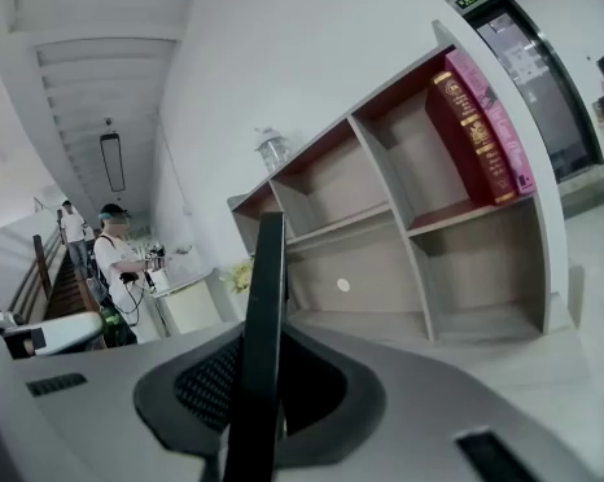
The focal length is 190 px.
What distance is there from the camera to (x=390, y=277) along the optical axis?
0.58 meters

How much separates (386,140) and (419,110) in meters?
0.11

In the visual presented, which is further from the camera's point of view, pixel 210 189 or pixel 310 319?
pixel 210 189

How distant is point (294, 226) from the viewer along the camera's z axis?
61.2 centimetres

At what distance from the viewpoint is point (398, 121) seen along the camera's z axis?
42.3cm

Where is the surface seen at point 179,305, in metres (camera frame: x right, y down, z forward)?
(-0.738, 0.412, 1.028)

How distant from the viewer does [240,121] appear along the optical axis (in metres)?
0.78

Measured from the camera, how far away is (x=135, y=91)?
1.15 meters

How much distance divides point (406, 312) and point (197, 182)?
1460 millimetres

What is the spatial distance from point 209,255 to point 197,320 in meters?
0.61

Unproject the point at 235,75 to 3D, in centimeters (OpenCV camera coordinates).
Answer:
(-27.8, -76.7, 69.1)

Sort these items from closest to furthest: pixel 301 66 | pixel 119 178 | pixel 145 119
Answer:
pixel 301 66
pixel 145 119
pixel 119 178

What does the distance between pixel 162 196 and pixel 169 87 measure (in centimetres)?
151.8

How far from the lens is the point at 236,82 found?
702mm

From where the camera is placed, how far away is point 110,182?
1695 mm

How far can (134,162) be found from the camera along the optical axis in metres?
2.08

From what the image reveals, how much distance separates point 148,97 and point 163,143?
528 mm

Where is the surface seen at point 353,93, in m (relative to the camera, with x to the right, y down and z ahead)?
(0.157, -0.400, 0.463)

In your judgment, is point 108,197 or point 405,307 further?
point 108,197

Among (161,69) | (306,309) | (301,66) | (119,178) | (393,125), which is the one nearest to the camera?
(393,125)

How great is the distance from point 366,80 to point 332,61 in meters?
0.13

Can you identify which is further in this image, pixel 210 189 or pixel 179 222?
pixel 179 222

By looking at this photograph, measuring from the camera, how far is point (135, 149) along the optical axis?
1.87m
